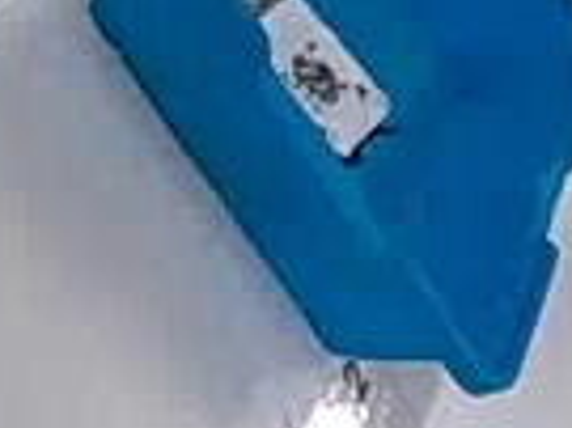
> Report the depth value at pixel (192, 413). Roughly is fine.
Around 33 cm.
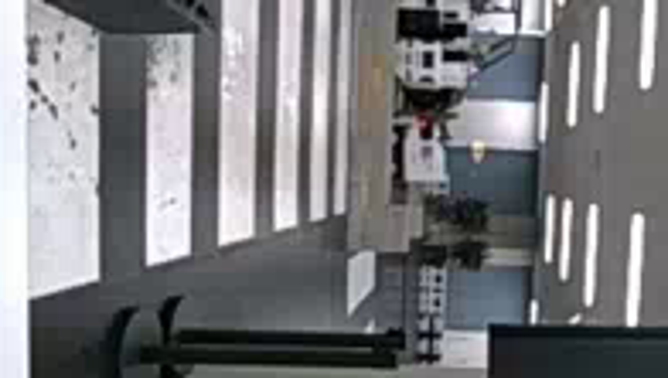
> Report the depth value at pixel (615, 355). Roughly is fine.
Around 165 cm.
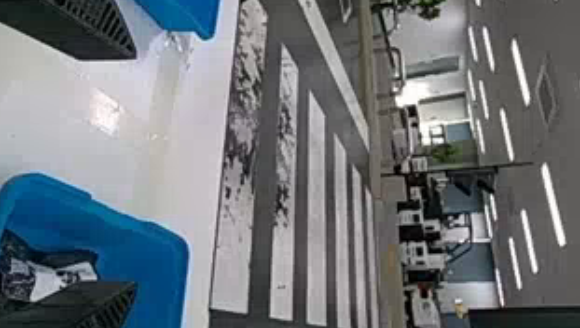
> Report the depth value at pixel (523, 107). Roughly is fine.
Around 712 cm.
